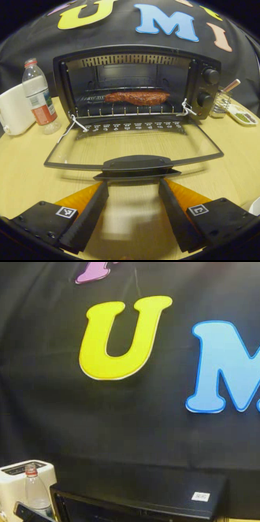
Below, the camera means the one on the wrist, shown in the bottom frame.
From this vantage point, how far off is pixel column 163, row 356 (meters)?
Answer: It's about 0.769 m away.
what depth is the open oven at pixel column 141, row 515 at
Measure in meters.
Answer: The open oven at pixel column 141, row 515 sits about 0.374 m away.
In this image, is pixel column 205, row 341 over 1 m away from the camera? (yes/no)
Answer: No.
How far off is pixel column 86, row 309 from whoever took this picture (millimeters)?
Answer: Roughly 945 mm from the viewpoint.
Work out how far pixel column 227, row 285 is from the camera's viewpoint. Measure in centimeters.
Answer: Close to 72.5 cm.
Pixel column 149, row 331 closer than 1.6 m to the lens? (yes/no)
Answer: Yes.
